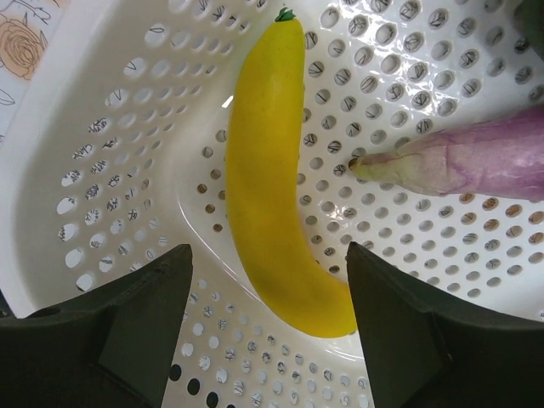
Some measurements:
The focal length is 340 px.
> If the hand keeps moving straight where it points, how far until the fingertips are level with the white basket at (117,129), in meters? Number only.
0.014
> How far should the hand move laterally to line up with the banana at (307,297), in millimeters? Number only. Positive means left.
-18
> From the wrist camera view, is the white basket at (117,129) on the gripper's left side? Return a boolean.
true
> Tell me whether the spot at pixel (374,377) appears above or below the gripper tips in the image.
below
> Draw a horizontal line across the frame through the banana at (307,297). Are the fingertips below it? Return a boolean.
false
